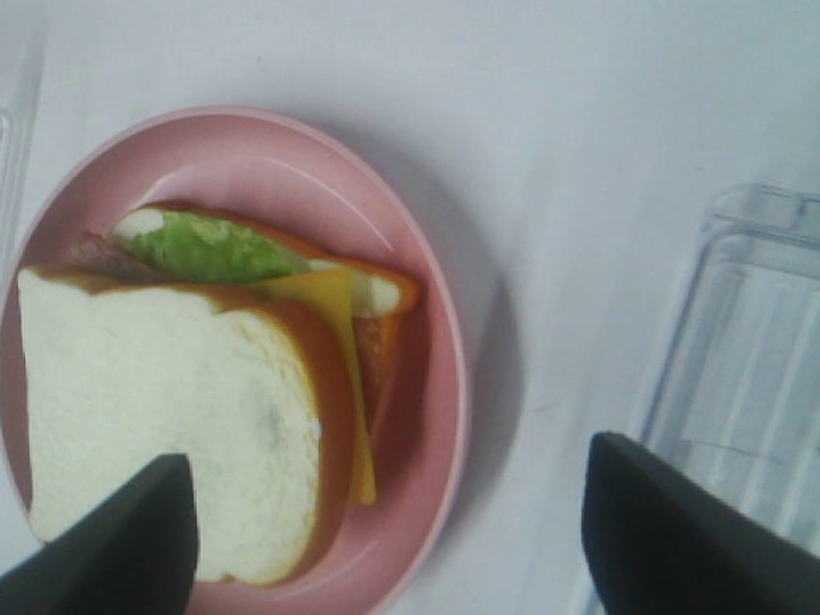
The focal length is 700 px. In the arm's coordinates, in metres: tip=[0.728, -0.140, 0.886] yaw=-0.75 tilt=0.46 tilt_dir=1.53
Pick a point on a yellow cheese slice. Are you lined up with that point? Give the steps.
Yellow cheese slice: at (325, 291)
Spot straight below the gripper: (476, 402)
Error right in the image ≈ -0.049 m
Error up in the image ≈ 0.035 m
Image right, in the arm's axes = (cos(yaw), sin(yaw)) = (cos(-0.75), sin(-0.75)) = (0.732, -0.682)
Image up, in the arm's axes = (-sin(yaw), cos(yaw)) = (0.682, 0.732)
Move = error right × image right + error up × image up = -0.049 × (0.732, -0.682) + 0.035 × (0.682, 0.732) = (-0.012, 0.059) m
Goal = tip + move = (0.728, -0.140) + (-0.012, 0.059) = (0.716, -0.081) m
Length of the move = √((-0.012)² + 0.059²) = 0.060 m
Lined up (within 0.02 m)? 0.060 ≥ 0.02, so no
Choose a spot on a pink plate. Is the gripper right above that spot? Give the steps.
Pink plate: at (259, 164)
Spot straight below the gripper: (476, 402)
Error right in the image ≈ -0.087 m
Error up in the image ≈ 0.083 m
Image right, in the arm's axes = (cos(yaw), sin(yaw)) = (cos(-0.75), sin(-0.75)) = (0.732, -0.682)
Image up, in the arm's axes = (-sin(yaw), cos(yaw)) = (0.682, 0.732)
Move = error right × image right + error up × image up = -0.087 × (0.732, -0.682) + 0.083 × (0.682, 0.732) = (-0.007, 0.120) m
Goal = tip + move = (0.728, -0.140) + (-0.007, 0.120) = (0.721, -0.020) m
Length of the move = √((-0.007)² + 0.120²) = 0.120 m
Lined up (within 0.02 m)? 0.120 ≥ 0.02, so no
